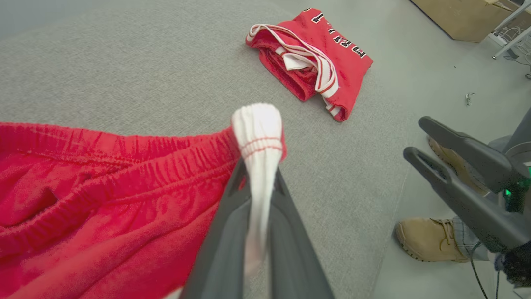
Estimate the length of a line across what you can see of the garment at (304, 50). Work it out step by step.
Physical size ≈ 15.1 cm
Edge pixels: (277, 25), (355, 97)
Size in the image = sqrt((355 - 277)^2 + (97 - 25)^2) = 106 px
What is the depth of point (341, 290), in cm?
21.5
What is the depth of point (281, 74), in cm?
32.8
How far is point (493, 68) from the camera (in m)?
1.530
